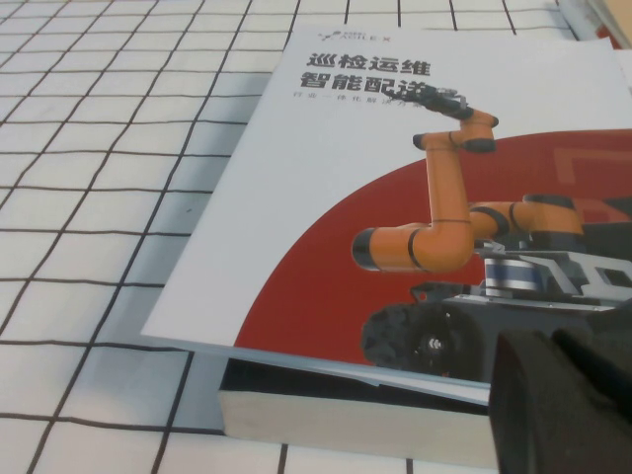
Work out how far the robot manual at pixel 395,178 is from the spot at pixel 607,225. Measure in cm. Number only.
Answer: 9.0
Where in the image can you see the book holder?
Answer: Not in the image
depth of the spot at pixel 64,147
Measure in cm. Number only.
Answer: 41.1
